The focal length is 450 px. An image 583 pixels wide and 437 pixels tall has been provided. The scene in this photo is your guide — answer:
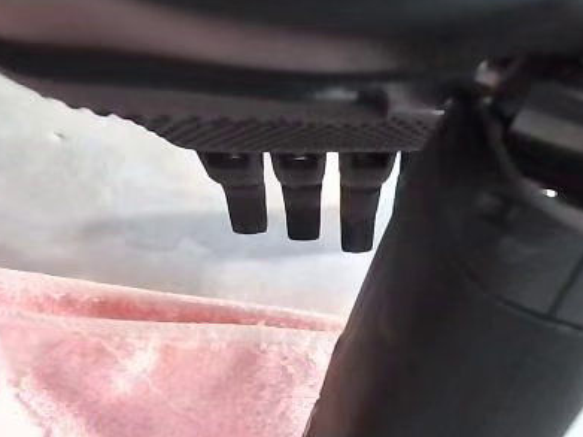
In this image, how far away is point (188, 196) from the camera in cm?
23.7

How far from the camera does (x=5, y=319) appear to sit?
0.175 m

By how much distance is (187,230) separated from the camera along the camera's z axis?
9.22 inches

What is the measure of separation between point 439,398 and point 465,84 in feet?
0.128

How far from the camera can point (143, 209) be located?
235 mm

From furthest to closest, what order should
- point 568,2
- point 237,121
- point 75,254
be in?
1. point 75,254
2. point 237,121
3. point 568,2

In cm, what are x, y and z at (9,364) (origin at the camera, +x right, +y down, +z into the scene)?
(-10.1, 5.3, 17.0)

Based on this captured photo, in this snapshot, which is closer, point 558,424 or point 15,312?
point 558,424

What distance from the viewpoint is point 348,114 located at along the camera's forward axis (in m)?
0.062

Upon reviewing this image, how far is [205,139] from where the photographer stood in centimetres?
8.9

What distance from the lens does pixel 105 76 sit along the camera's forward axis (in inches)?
2.46

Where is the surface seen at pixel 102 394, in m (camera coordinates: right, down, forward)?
(-0.068, 0.064, 0.165)

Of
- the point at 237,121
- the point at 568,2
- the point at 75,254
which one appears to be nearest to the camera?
the point at 568,2

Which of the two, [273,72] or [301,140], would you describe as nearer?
[273,72]

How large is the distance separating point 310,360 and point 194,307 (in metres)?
0.050

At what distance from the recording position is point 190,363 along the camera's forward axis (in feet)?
0.547

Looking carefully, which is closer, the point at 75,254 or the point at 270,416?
the point at 270,416

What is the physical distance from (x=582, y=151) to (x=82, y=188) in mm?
229

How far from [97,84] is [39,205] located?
194 millimetres

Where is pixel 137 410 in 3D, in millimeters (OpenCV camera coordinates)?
(-55, 70, 163)

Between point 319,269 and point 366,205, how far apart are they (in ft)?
0.279

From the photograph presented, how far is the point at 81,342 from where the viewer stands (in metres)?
0.172

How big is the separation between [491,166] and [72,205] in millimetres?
225
